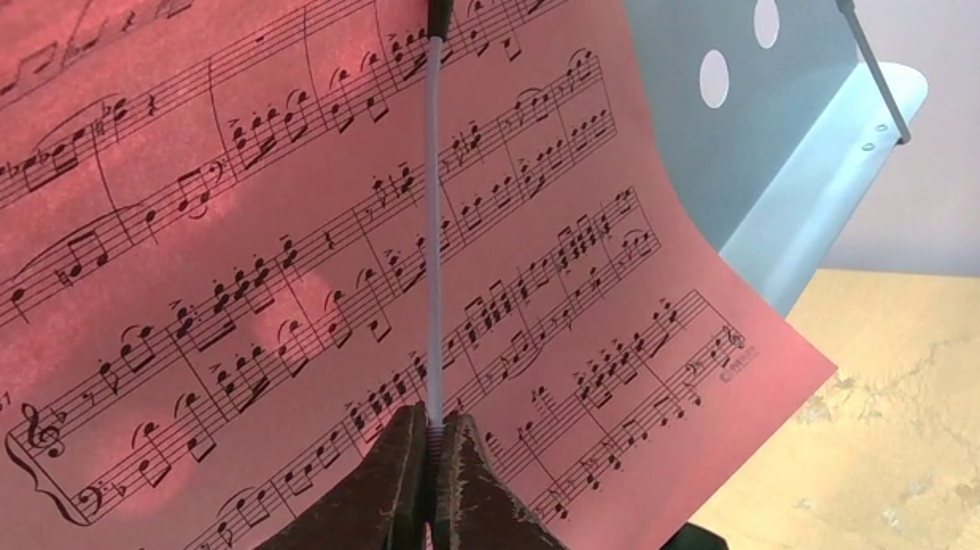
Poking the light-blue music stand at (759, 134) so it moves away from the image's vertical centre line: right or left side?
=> left
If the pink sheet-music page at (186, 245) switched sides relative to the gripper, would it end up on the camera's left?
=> no
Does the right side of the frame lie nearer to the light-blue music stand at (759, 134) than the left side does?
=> yes
